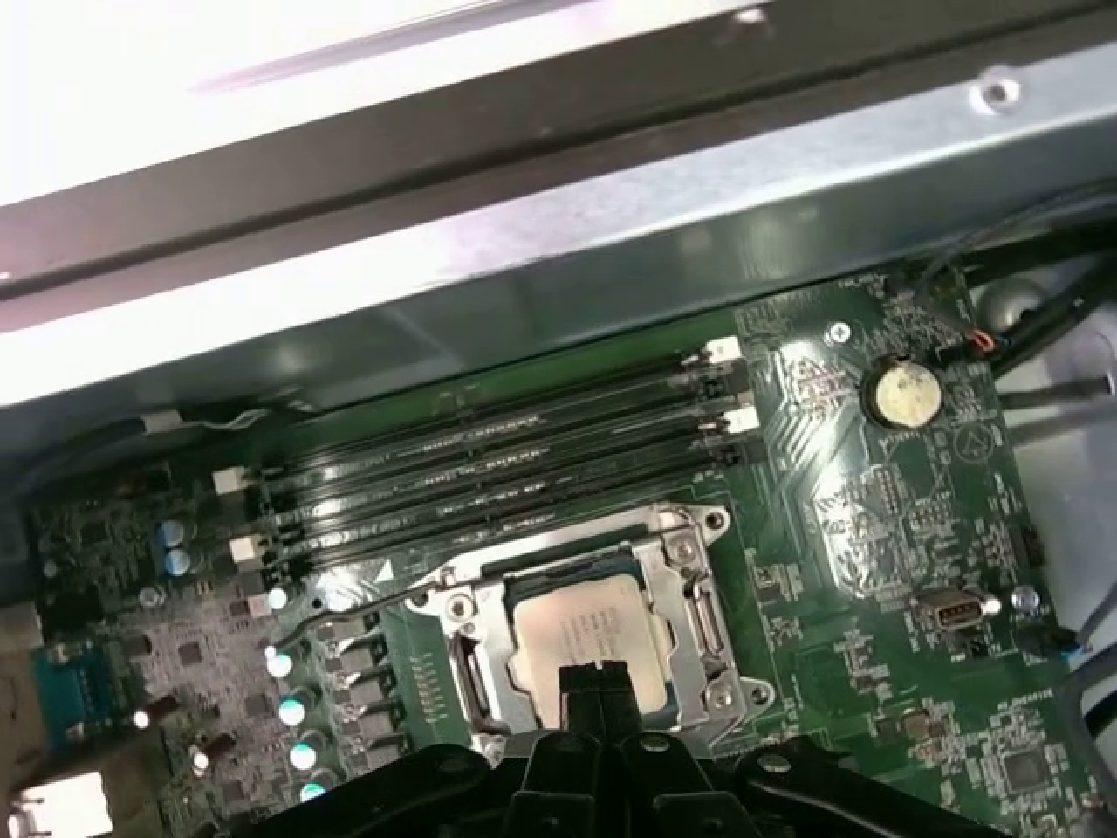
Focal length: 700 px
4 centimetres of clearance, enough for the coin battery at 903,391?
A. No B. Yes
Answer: B. Yes
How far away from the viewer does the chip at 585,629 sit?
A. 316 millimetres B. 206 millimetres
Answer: B. 206 millimetres
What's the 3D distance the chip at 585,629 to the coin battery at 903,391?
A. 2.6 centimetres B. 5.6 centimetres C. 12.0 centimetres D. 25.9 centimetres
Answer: C. 12.0 centimetres
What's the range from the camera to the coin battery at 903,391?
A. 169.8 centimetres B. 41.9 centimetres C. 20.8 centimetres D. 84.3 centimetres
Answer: C. 20.8 centimetres
